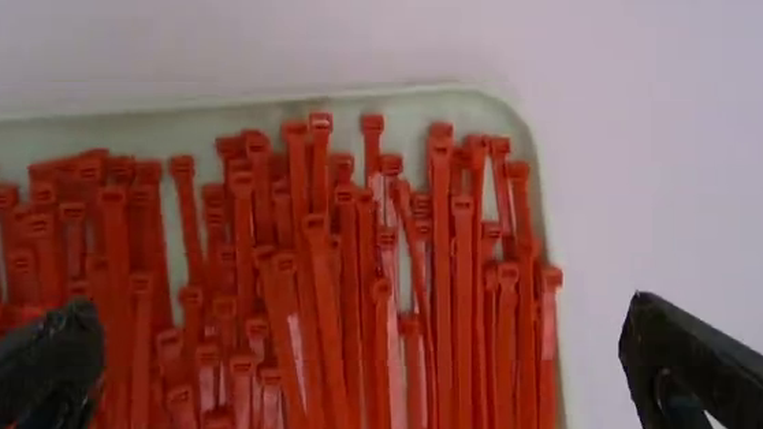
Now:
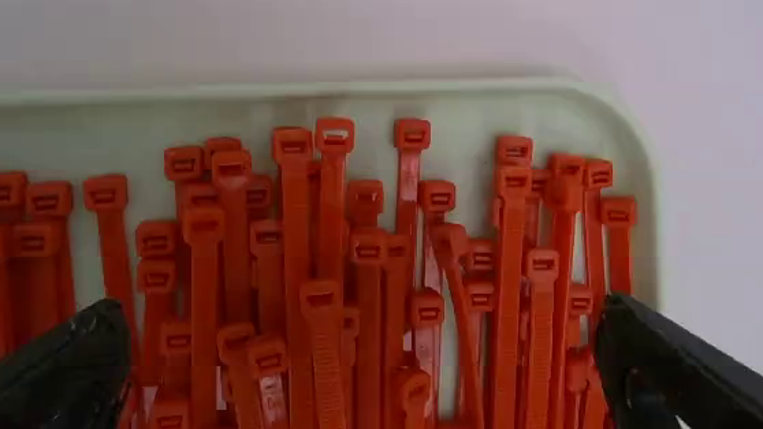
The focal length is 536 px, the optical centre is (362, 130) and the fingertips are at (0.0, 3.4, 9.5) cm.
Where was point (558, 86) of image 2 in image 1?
[470, 90]
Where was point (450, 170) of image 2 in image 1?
[399, 146]
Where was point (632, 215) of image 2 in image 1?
[526, 174]
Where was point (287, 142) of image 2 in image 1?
[291, 129]
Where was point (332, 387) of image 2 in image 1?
[326, 284]
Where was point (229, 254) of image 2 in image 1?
[258, 202]
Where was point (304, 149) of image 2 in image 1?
[301, 133]
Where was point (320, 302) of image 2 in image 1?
[315, 226]
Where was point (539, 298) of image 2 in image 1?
[461, 228]
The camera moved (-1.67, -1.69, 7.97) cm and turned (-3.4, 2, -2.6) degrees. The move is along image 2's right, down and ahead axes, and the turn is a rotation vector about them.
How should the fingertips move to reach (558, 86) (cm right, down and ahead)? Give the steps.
In image 1: (470, 90)
Lens distortion: small
Corrected for the turn = (470, 90) rotated by (3.4, -2, 2.6) degrees = (454, 63)
Disparity in x = 454 − 558 = -104 px
Pixels from centre = 454 − 362 = 92 px
Depth = (focal length × move right − pixels from centre × move ahead) / disparity = (536 × (-1.67) − 92 × 7.97) / (-104) = (-895.12 − 733.24) / (-104) = -1628.36 / (-104) = 15.7 cm
Right of the camera = (x − centre x) × depth / focal length = (558 − 362) × 15.7 / 536 = 5.7 cm
Down from the camera = (y − centre y) × depth / focal length = (86 − 130) × 15.7 / 536 = -1.3 cm
Offset = (right, down, depth) − fingertips = (5.7, -1.3, 15.7) − (0.0, 3.4, 9.5) = (5.7, -4.7, 6.2) cm
Between the fingers? no
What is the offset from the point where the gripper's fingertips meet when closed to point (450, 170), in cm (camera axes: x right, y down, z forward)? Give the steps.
In image 1: (399, 146)
Lens distortion: small
Corrected for the turn = (399, 146) rotated by (3.4, -2, 2.6) degrees = (380, 115)
Disparity in x = 380 − 450 = -70 px
Pixels from centre = 380 − 362 = 18 px
Depth = (focal length × move right − pixels from centre × move ahead) / disparity = (536 × (-1.67) − 18 × 7.97) / (-70) = (-895.12 − 143.46) / (-70) = -1038.58 / (-70) = 14.8 cm
Right of the camera = (x − centre x) × depth / focal length = (450 − 362) × 14.8 / 536 = 2.4 cm
Down from the camera = (y − centre y) × depth / focal length = (170 − 130) × 14.8 / 536 = 1.1 cm
Offset = (right, down, depth) − fingertips = (2.4, 1.1, 14.8) − (0.0, 3.4, 9.5) = (2.4, -2.3, 5.3) cm
Between the fingers? no
